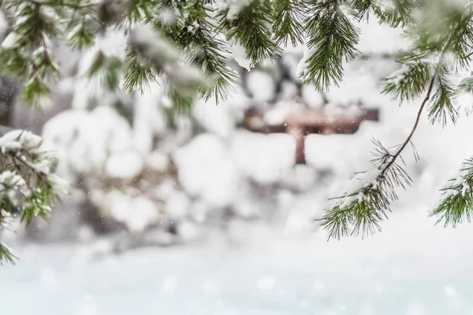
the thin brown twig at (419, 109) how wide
0.3 centimeters
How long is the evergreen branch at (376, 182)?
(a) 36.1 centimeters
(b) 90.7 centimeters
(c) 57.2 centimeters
a
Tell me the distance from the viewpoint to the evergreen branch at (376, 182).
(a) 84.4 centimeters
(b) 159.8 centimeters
a
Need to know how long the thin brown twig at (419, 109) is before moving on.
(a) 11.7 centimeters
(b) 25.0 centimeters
b
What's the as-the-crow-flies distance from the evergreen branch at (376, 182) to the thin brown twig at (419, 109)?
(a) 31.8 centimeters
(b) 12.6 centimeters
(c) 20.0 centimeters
b
